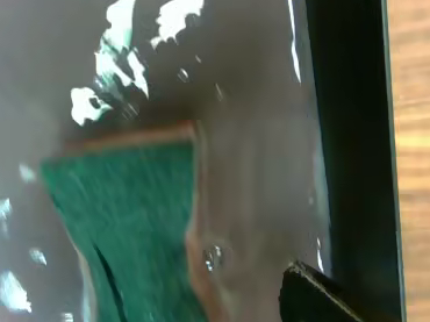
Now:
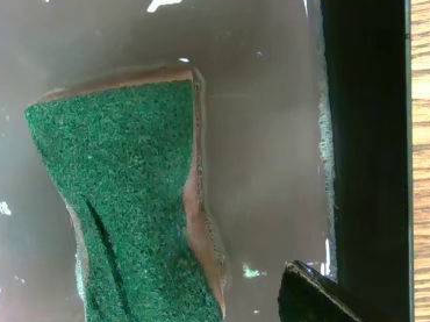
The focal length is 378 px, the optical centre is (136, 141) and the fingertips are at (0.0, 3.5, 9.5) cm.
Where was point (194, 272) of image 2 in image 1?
[197, 318]
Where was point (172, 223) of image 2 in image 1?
[175, 270]
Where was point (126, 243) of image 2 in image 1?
[132, 289]
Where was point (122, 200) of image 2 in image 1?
[129, 249]
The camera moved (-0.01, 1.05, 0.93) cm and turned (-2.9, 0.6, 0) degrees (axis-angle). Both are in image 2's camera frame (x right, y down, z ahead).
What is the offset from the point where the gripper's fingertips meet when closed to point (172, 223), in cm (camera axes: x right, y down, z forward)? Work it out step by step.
Same point in image 1: (175, 270)
Lens distortion: small
With the camera's turn undone = (175, 270) rotated by (2.9, -0.6, 0) degrees = (170, 249)
Shift in y = 249 - 223 = 26 px
Pixels from centre = 249 - 141 = 108 px
Depth = (focal length * move down - pixels from centre * move ahead) / shift = (378 * 1.05 - 108 * 0.93) / 26 = (396.9 - 100.44) / 26 = 296.46 / 26 = 11.4 cm
Right of the camera = (x - centre x) * depth / focal length = (172 - 136) * 11.4 / 378 = 1.1 cm
Down from the camera = (y - centre y) * depth / focal length = (223 - 141) * 11.4 / 378 = 2.5 cm
From the fingertips = (right, down, depth) - fingertips = (1.1, 2.5, 11.4) - (0.0, 3.5, 9.5) = (1.1, -1.0, 1.9) cm
Would the fingertips close on that exact spot? no
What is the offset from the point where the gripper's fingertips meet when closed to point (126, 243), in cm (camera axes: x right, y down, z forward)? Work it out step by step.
Same point in image 1: (132, 289)
Lens distortion: small
With the camera's turn undone = (132, 289) rotated by (2.9, -0.6, 0) degrees = (128, 267)
Shift in y = 267 - 243 = 24 px
Pixels from centre = 267 - 141 = 126 px
Depth = (focal length * move down - pixels from centre * move ahead) / shift = (378 * 1.05 - 126 * 0.93) / 24 = (396.9 - 117.18) / 24 = 279.72 / 24 = 11.7 cm
Right of the camera = (x - centre x) * depth / focal length = (126 - 136) * 11.7 / 378 = -0.3 cm
Down from the camera = (y - centre y) * depth / focal length = (243 - 141) * 11.7 / 378 = 3.2 cm
From the fingertips = (right, down, depth) - fingertips = (-0.3, 3.2, 11.7) - (0.0, 3.5, 9.5) = (-0.3, -0.3, 2.2) cm
Would the fingertips close on that exact spot? no
